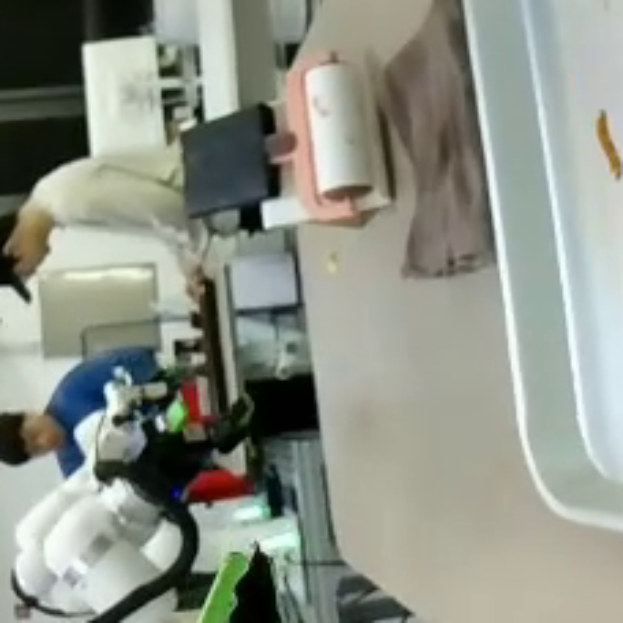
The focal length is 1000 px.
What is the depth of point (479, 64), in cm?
49.1
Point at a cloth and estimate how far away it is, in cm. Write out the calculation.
Position in the image: (427, 77)
Edge pixels: (422, 26), (450, 273)
Size in the image = √((450 - 422)² + (273 - 26)²) = 249 px
Actual size ≈ 16.1 cm
Depth = focal length · actual size / size in the image = 1000 · 16.1 / 249 = 64.7 cm
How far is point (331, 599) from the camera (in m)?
2.381
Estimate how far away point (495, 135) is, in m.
0.486
